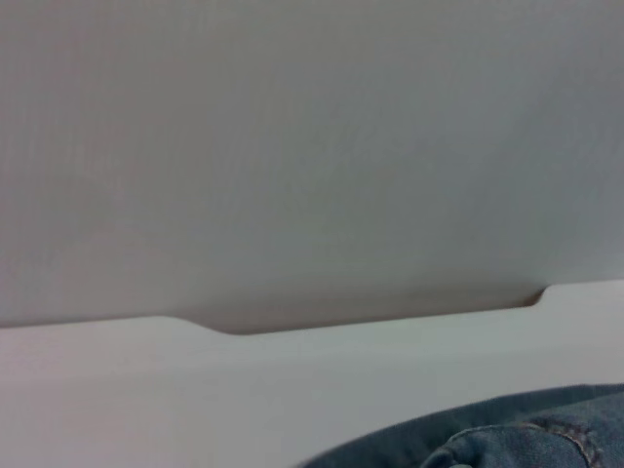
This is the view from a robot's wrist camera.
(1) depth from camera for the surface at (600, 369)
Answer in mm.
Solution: ~522 mm.
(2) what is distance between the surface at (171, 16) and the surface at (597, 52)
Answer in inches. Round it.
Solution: ~11 in.
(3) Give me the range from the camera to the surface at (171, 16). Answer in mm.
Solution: ~281 mm.
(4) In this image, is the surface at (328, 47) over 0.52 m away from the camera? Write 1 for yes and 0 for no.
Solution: 0
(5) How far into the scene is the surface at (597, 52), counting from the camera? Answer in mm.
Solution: ~394 mm.
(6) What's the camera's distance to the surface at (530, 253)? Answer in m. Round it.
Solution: ~0.54 m.
